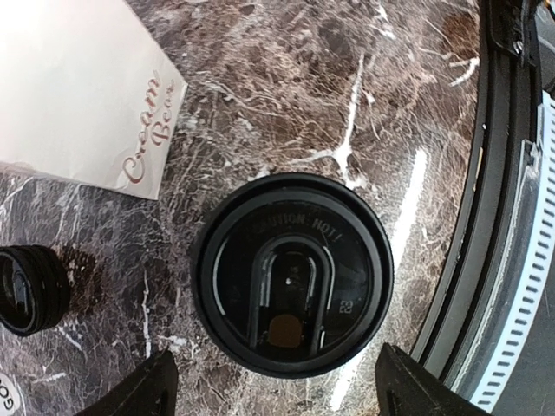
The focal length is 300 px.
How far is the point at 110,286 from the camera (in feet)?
0.821

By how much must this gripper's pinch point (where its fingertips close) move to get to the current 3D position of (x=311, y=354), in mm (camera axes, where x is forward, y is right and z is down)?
(13, 14, 2)

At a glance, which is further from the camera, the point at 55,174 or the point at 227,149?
the point at 227,149

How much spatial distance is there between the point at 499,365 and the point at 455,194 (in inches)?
6.86

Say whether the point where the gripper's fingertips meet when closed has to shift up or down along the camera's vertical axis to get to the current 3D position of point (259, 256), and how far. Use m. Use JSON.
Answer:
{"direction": "up", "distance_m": 0.036}

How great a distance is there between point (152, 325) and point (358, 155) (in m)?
0.233

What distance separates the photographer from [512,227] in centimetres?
20.7

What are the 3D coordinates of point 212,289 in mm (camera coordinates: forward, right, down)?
(112, -22, 31)

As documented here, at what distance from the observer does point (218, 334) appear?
11.3cm

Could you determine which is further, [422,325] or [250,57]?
[250,57]

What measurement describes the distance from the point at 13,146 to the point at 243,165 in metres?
0.173

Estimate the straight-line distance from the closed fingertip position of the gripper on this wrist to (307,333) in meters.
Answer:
0.020

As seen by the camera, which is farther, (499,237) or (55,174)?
(499,237)

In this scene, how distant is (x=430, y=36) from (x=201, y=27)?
231mm

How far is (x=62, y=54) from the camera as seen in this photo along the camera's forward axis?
10.8 centimetres

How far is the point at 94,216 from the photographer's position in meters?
0.257

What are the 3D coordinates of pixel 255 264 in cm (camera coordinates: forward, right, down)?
(11.1, -0.6, 2.1)

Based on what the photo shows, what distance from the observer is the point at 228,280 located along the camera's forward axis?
4.40 inches

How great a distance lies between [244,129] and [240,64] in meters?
0.066

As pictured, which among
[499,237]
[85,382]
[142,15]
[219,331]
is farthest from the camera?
[142,15]

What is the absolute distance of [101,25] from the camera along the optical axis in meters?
0.126

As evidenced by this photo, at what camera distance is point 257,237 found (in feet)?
0.369

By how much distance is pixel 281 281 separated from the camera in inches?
4.36

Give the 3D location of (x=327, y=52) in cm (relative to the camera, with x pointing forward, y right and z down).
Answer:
(24.1, 5.2, -14.2)

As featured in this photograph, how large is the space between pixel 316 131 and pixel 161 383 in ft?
0.699

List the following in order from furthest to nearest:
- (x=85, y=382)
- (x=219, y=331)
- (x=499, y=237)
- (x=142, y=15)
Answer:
(x=142, y=15)
(x=85, y=382)
(x=499, y=237)
(x=219, y=331)

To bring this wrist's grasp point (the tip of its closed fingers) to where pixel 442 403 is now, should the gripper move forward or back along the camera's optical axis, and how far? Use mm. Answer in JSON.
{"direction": "back", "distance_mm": 39}
